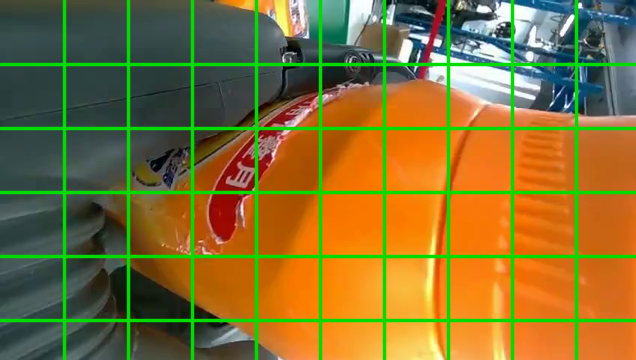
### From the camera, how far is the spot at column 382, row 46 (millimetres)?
Approximately 954 mm

